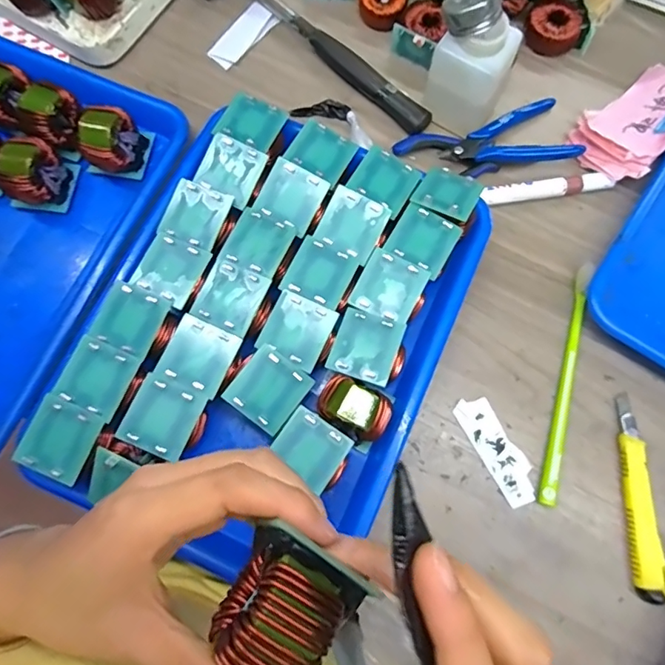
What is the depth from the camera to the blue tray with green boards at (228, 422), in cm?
37.9
